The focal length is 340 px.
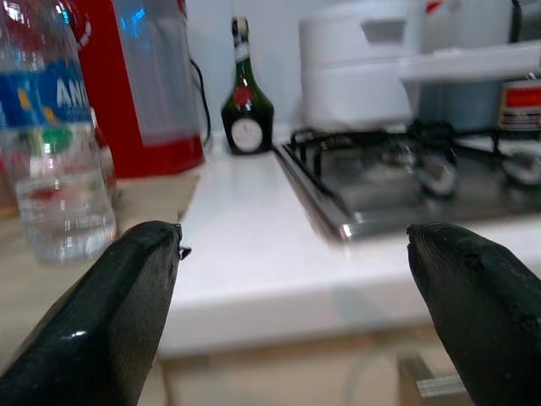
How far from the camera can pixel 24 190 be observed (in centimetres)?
22.9

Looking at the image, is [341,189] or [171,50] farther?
[171,50]

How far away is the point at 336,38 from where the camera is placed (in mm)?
475

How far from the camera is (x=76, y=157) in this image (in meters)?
0.238

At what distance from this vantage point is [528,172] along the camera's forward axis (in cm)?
27.4

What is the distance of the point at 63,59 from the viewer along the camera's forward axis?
22.8cm

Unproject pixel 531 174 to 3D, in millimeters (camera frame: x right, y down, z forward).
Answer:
(210, -19, 272)

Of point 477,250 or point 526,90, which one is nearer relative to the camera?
point 477,250

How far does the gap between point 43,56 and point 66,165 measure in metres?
0.070

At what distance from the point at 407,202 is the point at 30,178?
0.273 m

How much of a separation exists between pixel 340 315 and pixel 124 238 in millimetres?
160

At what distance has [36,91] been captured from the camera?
0.215 meters

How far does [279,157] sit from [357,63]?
0.624 feet

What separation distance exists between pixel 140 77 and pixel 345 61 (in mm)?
285

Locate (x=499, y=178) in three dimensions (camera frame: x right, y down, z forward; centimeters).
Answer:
(20.8, -1.8, 30.7)

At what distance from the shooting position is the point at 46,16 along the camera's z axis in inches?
8.78

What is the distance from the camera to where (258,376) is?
22.8 cm

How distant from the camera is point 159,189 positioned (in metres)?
0.426

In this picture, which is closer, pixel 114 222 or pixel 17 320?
pixel 17 320

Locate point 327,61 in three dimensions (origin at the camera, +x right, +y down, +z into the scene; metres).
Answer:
(0.084, -0.197, 0.491)

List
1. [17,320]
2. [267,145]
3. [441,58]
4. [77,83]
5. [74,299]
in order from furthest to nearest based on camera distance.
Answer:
[267,145], [441,58], [77,83], [17,320], [74,299]

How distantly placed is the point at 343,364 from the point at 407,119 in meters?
0.390

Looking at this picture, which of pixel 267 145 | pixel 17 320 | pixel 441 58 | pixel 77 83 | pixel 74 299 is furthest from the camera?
pixel 267 145
